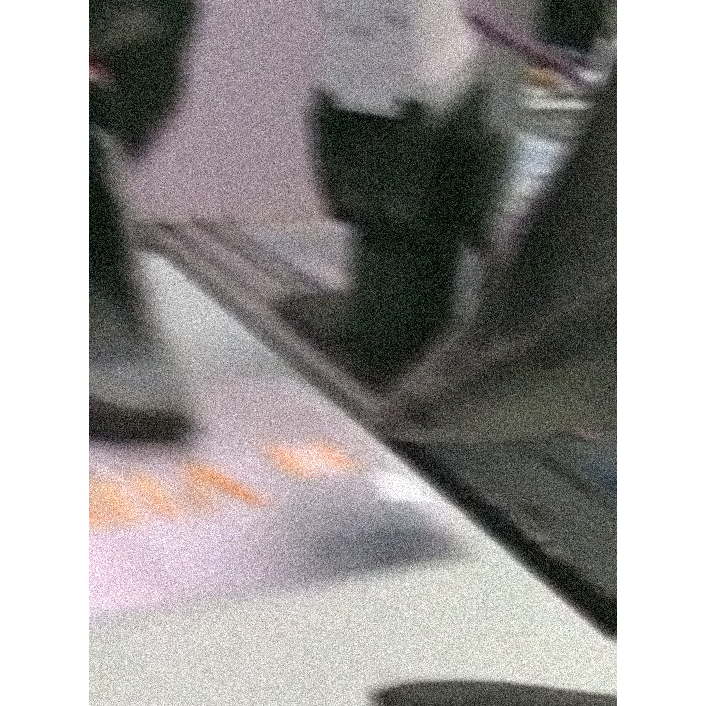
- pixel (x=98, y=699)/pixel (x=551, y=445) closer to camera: pixel (x=98, y=699)
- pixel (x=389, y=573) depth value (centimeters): 42.3
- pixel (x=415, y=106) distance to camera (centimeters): 53.6
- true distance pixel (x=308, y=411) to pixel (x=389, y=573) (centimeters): 16.2
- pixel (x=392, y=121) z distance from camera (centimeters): 54.6
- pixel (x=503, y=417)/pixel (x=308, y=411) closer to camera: pixel (x=503, y=417)
